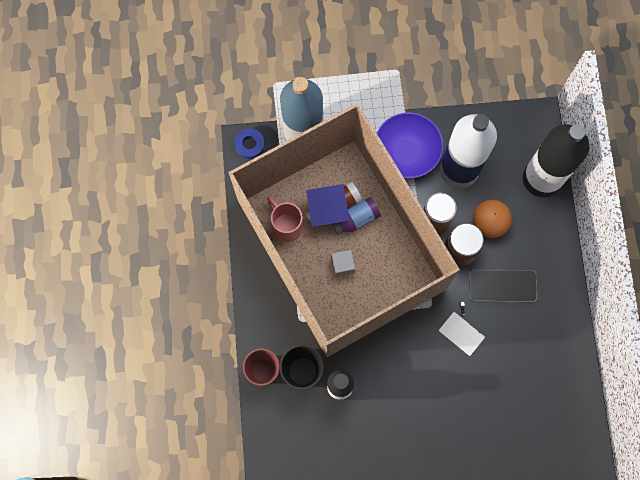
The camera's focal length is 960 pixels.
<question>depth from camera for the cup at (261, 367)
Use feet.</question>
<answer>6.8ft</answer>
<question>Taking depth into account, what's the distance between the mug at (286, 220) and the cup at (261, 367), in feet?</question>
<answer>1.1ft</answer>
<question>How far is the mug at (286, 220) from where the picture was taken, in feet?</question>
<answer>7.0ft</answer>
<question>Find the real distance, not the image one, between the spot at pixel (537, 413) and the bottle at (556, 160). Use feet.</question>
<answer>1.8ft</answer>
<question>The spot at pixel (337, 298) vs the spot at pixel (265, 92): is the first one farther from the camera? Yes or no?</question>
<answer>no</answer>
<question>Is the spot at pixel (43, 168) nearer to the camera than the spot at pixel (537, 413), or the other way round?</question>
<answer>the spot at pixel (537, 413)</answer>
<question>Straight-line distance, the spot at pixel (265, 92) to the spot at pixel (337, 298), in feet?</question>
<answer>3.8ft</answer>
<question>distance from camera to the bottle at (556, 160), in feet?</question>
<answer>6.3ft</answer>
